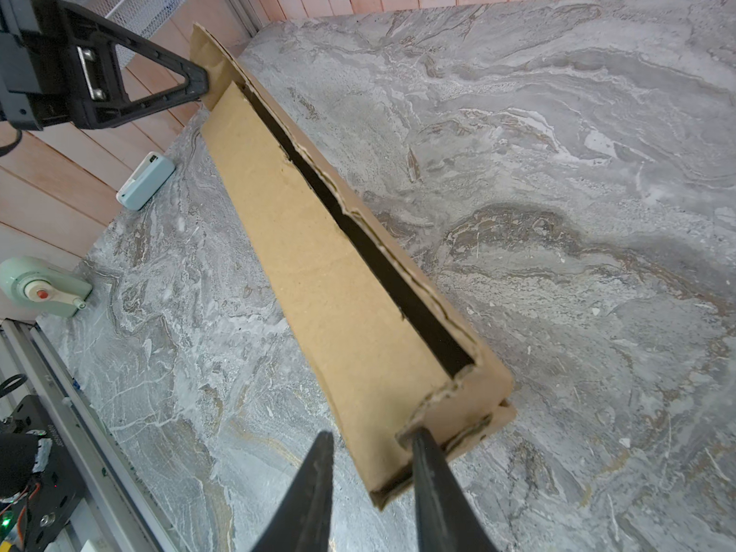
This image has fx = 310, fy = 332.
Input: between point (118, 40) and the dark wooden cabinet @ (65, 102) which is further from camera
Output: Can't see any dark wooden cabinet.
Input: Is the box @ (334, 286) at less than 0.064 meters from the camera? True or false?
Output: False.
